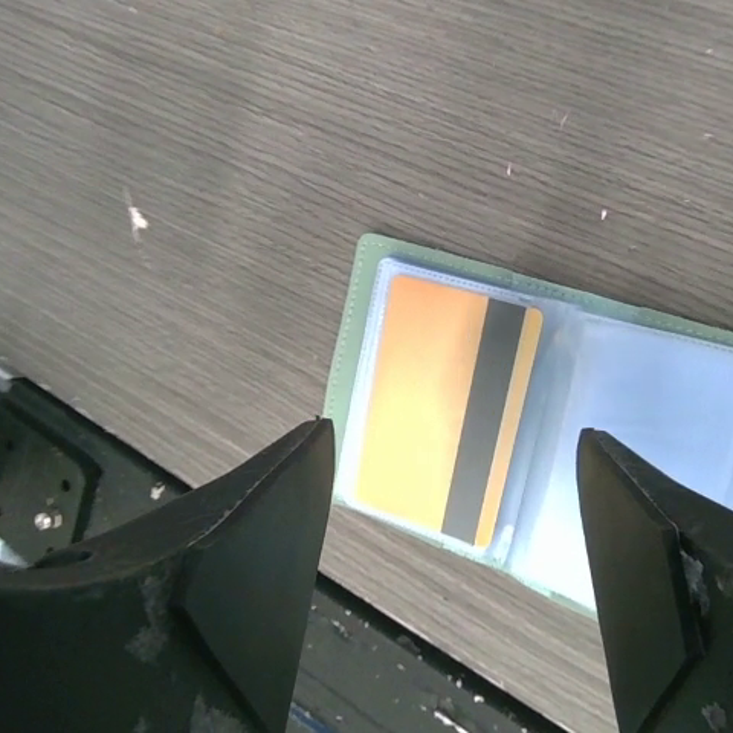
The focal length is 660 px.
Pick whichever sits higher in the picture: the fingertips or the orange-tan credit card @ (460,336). In the picture, the orange-tan credit card @ (460,336) appears higher than the fingertips.
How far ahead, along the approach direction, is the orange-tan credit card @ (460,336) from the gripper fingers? 6.7 cm ahead.
